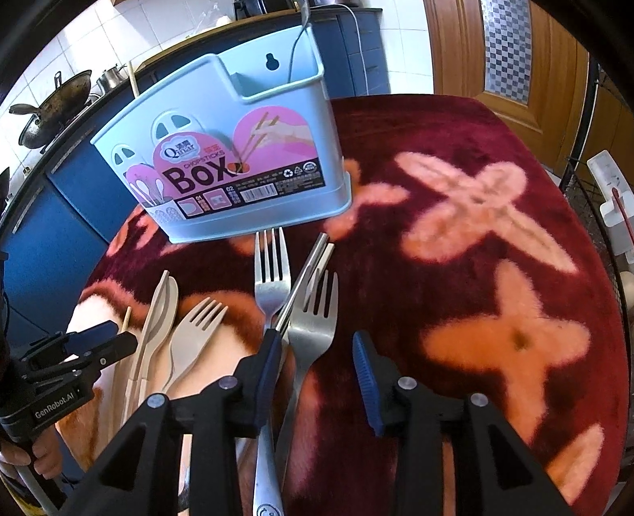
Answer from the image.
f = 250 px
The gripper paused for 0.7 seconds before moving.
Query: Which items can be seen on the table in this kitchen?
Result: A light blue plastic box, metal forks, beige utensils and chopsticks lie on a patterned cloth.
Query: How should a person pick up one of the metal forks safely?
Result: Hold it by the handle and keep the pointed tines away from your hands.
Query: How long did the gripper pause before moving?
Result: 0.7 seconds
Query: i need the depth for the metal fork near 311,317
Result: 12.8 cm
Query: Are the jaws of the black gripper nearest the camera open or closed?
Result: The jaws are open, with a gap between them.
